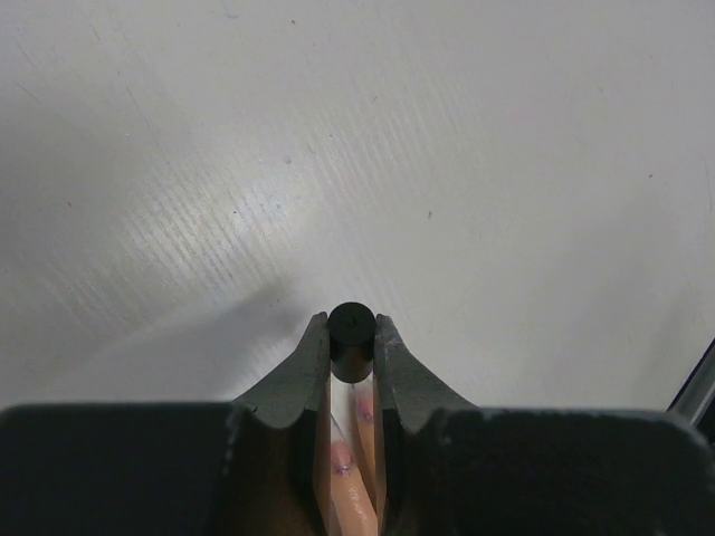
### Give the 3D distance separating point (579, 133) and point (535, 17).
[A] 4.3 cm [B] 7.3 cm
[B]

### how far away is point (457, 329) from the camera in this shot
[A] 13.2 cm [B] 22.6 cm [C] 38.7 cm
[B]

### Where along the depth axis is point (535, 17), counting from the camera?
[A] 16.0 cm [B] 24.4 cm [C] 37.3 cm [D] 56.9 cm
[B]

